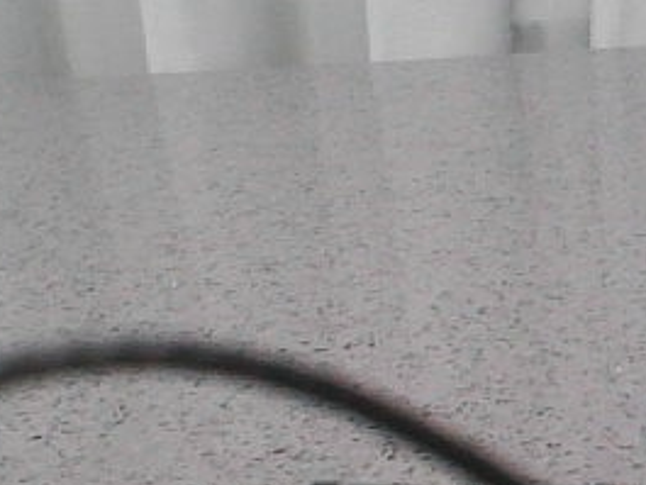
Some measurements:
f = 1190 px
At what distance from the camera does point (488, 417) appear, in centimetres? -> 30.8 cm
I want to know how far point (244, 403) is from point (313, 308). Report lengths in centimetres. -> 6.2 cm
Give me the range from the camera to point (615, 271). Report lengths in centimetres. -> 38.5 cm
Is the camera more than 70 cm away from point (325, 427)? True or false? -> false
